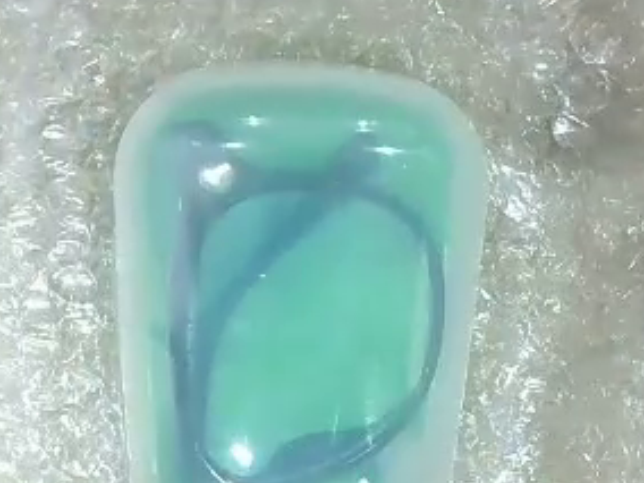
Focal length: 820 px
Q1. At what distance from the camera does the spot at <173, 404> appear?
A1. Around 13.9 cm.

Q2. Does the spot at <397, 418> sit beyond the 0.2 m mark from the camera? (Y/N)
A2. N.

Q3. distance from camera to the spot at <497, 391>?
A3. Around 16.5 cm.

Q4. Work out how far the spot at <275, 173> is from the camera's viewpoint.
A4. Around 13.1 cm.

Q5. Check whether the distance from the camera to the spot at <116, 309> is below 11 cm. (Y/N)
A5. N.

